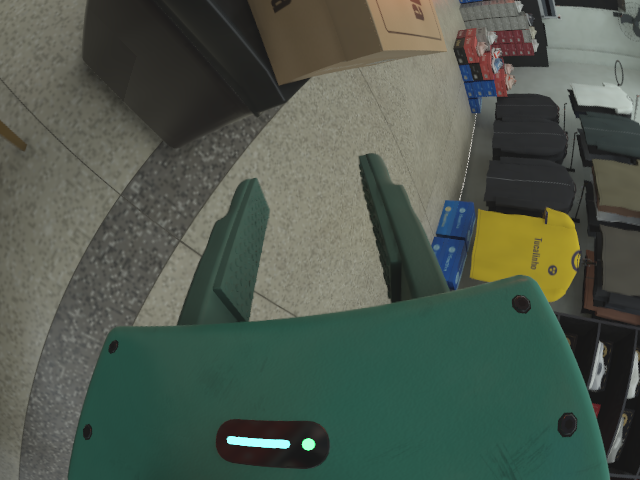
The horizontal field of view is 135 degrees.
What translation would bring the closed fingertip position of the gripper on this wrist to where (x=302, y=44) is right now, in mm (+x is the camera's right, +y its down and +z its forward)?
(-11, -134, 50)

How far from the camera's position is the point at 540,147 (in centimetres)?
164.5

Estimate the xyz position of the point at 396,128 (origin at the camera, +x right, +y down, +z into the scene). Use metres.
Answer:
(0.388, -0.566, 1.262)

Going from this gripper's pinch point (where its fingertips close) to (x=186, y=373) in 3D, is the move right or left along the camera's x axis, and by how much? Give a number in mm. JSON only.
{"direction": "left", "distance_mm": 22}

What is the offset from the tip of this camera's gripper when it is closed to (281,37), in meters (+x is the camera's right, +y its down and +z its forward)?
(-0.031, -0.150, 0.056)

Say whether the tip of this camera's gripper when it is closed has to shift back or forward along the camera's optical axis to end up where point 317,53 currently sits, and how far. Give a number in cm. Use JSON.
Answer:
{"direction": "forward", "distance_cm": 4.8}

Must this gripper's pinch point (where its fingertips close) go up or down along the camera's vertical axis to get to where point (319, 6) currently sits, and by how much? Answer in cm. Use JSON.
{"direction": "up", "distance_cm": 15.1}

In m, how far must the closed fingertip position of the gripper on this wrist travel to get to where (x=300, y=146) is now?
0.730

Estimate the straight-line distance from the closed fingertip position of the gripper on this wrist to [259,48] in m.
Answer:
0.176

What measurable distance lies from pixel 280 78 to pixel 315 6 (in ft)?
0.271

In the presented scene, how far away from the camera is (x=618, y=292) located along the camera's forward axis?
2.682ft

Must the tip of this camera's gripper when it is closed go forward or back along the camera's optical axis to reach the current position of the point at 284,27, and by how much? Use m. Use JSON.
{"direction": "forward", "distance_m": 0.047}

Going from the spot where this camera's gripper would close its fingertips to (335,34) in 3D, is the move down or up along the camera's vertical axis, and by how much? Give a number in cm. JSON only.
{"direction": "up", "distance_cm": 12.6}

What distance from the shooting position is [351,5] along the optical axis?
0.145 metres

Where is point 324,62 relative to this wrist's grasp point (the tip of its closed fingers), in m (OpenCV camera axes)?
(0.008, -0.113, 0.050)

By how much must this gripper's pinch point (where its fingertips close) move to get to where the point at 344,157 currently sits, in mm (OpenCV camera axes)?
(97, -276, 846)

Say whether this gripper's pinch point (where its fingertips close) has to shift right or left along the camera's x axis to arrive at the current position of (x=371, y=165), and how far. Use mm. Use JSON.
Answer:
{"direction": "right", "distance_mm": 27}

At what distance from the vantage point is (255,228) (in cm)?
11.9

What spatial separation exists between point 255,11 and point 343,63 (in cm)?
10.7

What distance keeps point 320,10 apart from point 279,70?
7.6 centimetres
